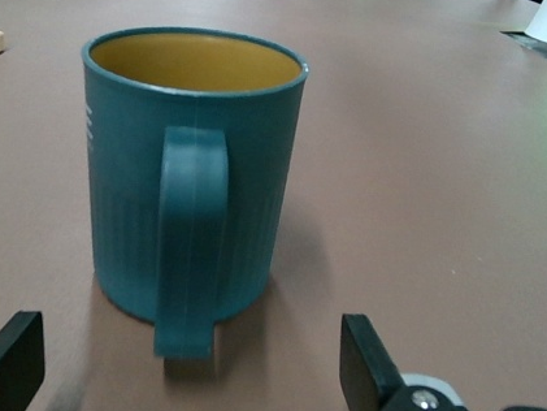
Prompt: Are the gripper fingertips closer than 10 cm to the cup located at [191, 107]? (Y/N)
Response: Y

